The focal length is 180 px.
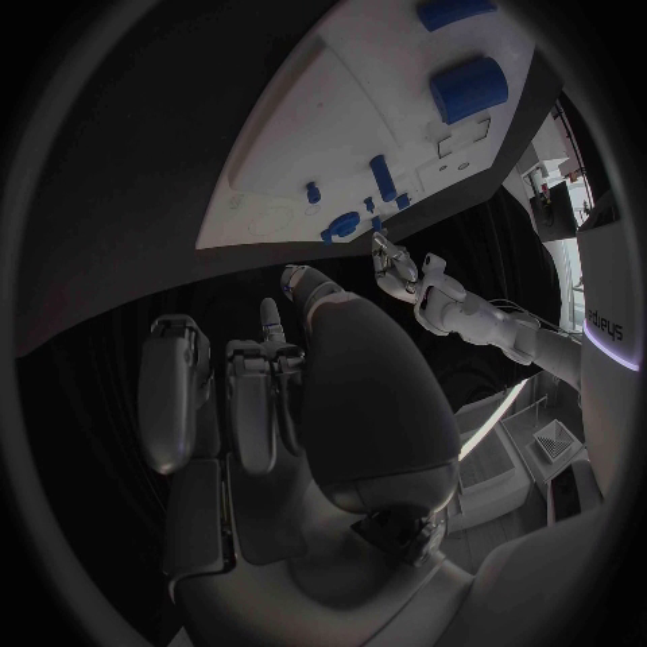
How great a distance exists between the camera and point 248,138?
0.306 feet

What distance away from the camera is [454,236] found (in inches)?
34.77

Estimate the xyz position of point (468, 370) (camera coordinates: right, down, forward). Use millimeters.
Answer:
(924, 233, 875)

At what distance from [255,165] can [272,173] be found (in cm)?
1.9

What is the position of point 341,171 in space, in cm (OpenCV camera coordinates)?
(2.3, -12.2, 15.7)

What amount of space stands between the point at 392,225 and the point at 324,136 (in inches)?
17.44

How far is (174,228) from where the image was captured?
0.471 ft

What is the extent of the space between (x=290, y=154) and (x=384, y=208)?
0.275 meters

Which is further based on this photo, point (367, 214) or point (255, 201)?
point (367, 214)

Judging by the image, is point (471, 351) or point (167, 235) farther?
point (471, 351)

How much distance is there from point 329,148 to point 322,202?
112 mm

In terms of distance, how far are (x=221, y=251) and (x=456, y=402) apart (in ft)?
4.308

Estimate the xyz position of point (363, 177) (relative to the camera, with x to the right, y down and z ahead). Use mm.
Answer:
(50, -132, 175)

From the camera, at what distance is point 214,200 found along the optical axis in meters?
0.138

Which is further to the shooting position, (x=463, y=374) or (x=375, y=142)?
(x=463, y=374)

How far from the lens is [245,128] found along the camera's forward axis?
9.1cm

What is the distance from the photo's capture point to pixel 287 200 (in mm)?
193

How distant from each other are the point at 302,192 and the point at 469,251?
4.110 ft

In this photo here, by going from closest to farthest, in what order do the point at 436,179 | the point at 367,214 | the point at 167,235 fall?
the point at 167,235
the point at 436,179
the point at 367,214

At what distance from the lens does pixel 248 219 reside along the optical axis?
19.4cm

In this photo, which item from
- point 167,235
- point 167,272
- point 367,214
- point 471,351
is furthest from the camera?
point 471,351

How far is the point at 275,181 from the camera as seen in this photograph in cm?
13.5

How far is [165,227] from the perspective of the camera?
133 mm
